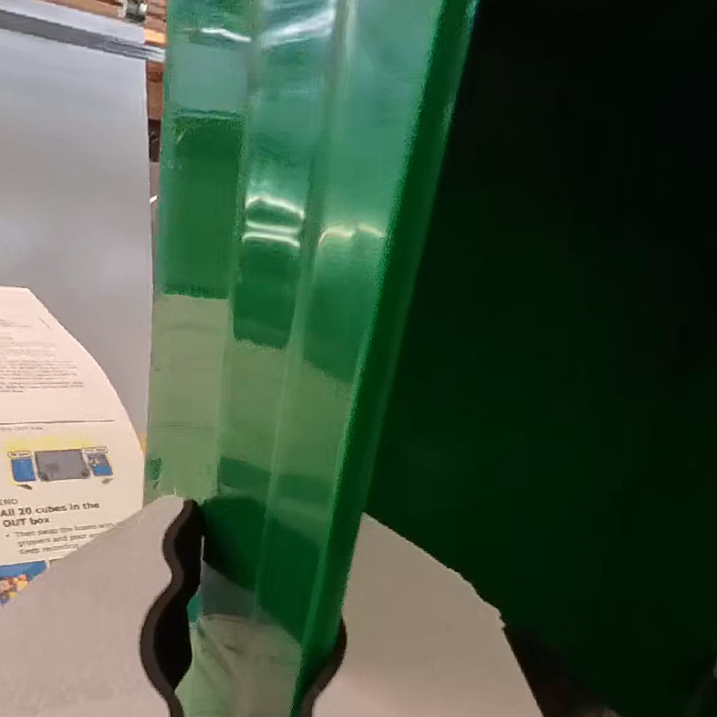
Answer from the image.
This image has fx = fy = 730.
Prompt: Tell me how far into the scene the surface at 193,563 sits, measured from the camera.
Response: The camera is separated from the surface at 193,563 by 116 millimeters.

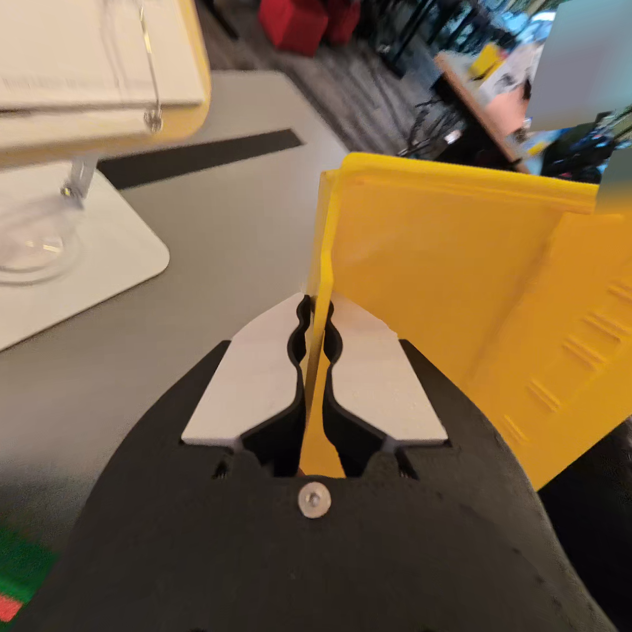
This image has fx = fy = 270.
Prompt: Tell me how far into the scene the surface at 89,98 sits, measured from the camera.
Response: The camera is separated from the surface at 89,98 by 172 millimeters.

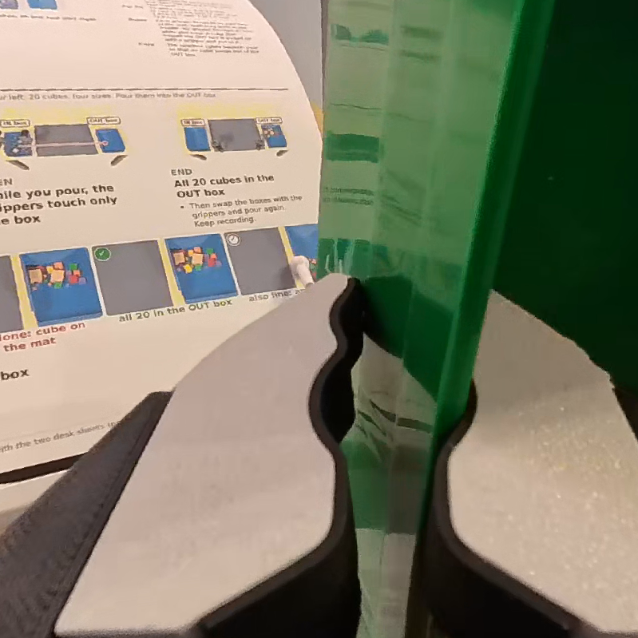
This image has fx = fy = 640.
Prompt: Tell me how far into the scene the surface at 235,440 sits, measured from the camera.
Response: The camera is separated from the surface at 235,440 by 87 millimeters.

